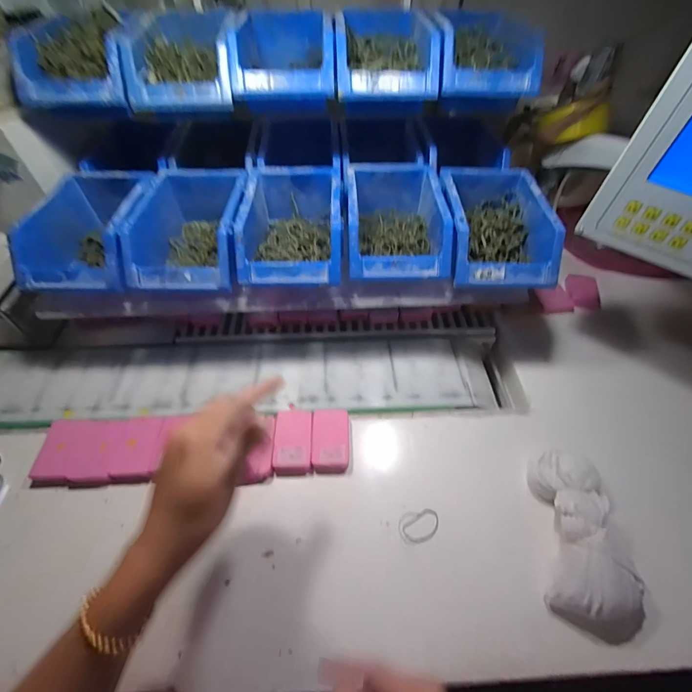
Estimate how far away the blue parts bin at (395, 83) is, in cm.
45.6
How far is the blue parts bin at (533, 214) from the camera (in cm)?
45.3
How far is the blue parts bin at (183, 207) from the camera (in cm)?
45.8
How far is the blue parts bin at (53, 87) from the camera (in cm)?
42.0
